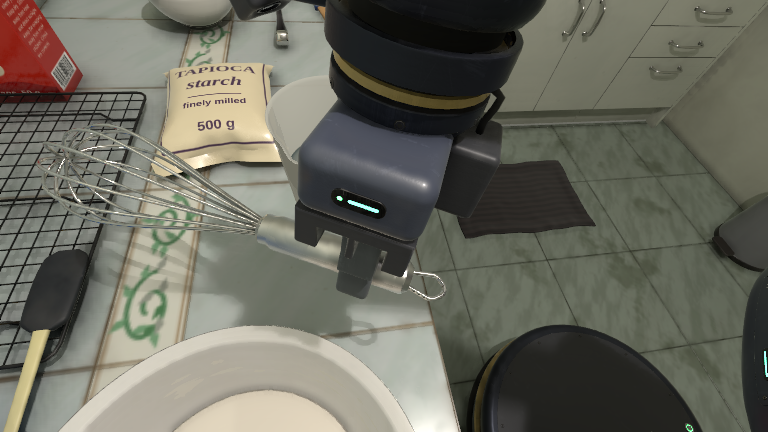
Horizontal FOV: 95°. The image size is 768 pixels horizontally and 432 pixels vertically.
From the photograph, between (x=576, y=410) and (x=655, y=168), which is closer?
(x=576, y=410)

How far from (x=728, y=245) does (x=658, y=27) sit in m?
1.00

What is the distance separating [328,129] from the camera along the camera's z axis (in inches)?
4.58

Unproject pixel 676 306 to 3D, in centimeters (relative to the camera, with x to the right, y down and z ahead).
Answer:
(115.8, 35.8, 140.3)

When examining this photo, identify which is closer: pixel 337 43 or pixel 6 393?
pixel 337 43

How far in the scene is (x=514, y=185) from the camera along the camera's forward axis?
169.2 cm

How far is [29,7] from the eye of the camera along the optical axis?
435 mm

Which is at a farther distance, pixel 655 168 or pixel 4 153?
pixel 655 168

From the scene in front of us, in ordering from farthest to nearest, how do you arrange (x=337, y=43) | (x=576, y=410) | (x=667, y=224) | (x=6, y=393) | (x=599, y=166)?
(x=599, y=166), (x=667, y=224), (x=576, y=410), (x=6, y=393), (x=337, y=43)

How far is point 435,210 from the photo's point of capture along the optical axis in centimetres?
156.6

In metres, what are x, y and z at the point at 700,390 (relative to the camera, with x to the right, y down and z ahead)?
(1.092, 0.602, 1.222)

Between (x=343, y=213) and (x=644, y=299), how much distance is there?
1.69 meters

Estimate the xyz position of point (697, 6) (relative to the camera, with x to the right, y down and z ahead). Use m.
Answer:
(1.299, -0.868, 1.468)

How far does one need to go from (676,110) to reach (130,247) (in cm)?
264.1

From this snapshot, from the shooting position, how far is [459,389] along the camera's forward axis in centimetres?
115.1

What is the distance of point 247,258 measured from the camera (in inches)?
15.06

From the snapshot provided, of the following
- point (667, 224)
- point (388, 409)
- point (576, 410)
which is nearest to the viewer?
point (388, 409)

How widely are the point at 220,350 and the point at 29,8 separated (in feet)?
1.67

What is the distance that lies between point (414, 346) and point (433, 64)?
11.73 inches

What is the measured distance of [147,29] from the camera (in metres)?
0.61

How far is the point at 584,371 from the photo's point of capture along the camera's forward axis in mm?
971

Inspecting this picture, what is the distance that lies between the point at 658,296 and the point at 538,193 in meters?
0.62

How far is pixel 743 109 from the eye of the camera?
5.637 feet
